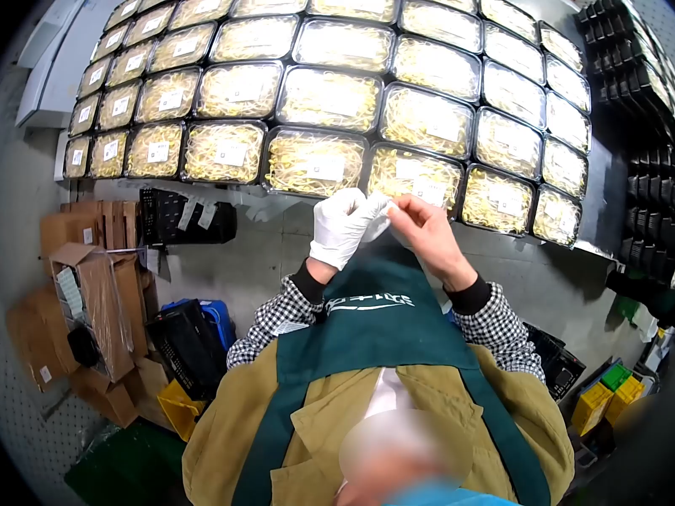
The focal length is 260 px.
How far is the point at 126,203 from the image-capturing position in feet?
4.206

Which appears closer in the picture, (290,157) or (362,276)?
(290,157)

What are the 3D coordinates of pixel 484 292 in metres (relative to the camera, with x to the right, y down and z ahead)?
(0.203, 0.055, 0.318)

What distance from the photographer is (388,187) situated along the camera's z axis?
0.440 metres

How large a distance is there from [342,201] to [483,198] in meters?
0.306

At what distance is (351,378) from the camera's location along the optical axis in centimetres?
23.1

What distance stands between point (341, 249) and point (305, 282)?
0.080 metres

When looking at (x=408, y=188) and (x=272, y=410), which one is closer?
(x=272, y=410)

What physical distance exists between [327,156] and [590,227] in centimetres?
84.6

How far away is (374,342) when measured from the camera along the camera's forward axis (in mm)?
267

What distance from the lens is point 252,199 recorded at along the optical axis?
1.283 m

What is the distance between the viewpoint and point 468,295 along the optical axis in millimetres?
329

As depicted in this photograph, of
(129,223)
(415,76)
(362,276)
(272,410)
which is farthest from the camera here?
(129,223)

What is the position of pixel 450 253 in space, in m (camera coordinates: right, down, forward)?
(0.138, 0.001, 0.300)

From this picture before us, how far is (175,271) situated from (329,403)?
166.8cm

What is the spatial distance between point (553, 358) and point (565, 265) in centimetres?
114.1

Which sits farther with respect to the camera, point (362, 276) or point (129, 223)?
point (129, 223)

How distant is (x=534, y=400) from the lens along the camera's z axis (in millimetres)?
175

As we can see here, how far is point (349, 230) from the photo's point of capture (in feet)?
1.025

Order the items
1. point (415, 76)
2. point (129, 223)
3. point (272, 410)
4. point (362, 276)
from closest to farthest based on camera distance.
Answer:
point (272, 410), point (415, 76), point (362, 276), point (129, 223)

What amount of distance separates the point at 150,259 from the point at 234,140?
1332 millimetres

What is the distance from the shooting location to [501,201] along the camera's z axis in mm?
437

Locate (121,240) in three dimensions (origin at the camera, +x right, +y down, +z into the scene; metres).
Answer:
(-1.458, -0.092, 1.304)
